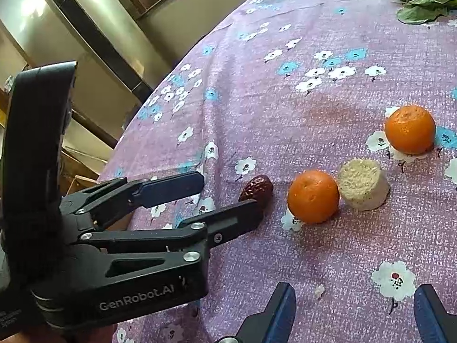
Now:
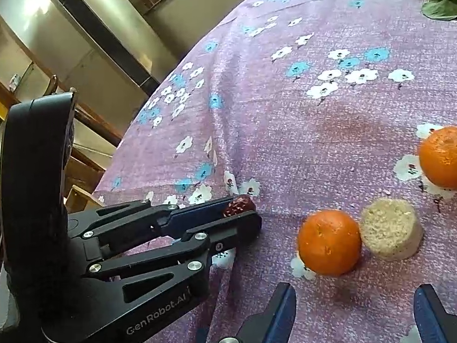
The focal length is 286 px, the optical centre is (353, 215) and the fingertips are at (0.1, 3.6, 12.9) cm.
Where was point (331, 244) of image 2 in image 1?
[314, 193]
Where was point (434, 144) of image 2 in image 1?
[395, 117]
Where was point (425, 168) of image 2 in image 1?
[390, 138]
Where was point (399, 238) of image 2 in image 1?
[368, 187]
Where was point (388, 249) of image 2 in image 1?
[359, 196]
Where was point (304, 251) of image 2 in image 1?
[292, 202]
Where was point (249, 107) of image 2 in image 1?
[245, 101]
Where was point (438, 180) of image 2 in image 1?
[400, 147]
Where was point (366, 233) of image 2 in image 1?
[342, 185]
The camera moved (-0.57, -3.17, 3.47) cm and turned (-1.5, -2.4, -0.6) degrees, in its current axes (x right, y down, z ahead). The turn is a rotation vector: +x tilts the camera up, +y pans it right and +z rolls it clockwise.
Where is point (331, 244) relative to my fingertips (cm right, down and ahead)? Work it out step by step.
In image 1: (314, 193)
Lens distortion: small
With the camera's turn undone = (314, 193) rotated by (1.5, 2.4, 0.6) degrees = (326, 185)
Parallax in y = 185 − 244 = -59 px
Pixels from centre = 185 − 215 = -30 px
Depth = (focal length × move down − pixels from centre × move ahead) / parallax = (286 × (-3.17) − (-30) × 3.47) / (-59) = (-906.62 − (-104.1)) / (-59) = -802.52 / (-59) = 13.6 cm
Right of the camera = (x − centre x) × depth / focal length = (331 − 353) × 13.6 / 286 = -1.0 cm
Down from the camera = (y − centre y) × depth / focal length = (244 − 215) × 13.6 / 286 = 1.4 cm
From the fingertips = (right, down, depth) − fingertips = (-1.0, 1.4, 13.6) − (0.1, 3.6, 12.9) = (-1.1, -2.2, 0.7) cm
Between the fingers? no
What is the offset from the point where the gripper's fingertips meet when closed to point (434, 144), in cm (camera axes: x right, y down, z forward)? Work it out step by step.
In image 1: (395, 117)
Lens distortion: small
With the camera's turn undone = (395, 117) rotated by (1.5, 2.4, 0.6) degrees = (409, 108)
Parallax in y = 108 − 144 = -36 px
Pixels from centre = 108 − 215 = -107 px
Depth = (focal length × move down − pixels from centre × move ahead) / parallax = (286 × (-3.17) − (-107) × 3.47) / (-36) = (-906.62 − (-371.29)) / (-36) = -535.33 / (-36) = 14.9 cm
Right of the camera ≈ 4.4 cm
Down from the camera ≈ -3.9 cm
From the fingertips = (right, down, depth) − fingertips = (4.4, -3.9, 14.9) − (0.1, 3.6, 12.9) = (4.3, -7.5, 2.0) cm
Between the fingers? no
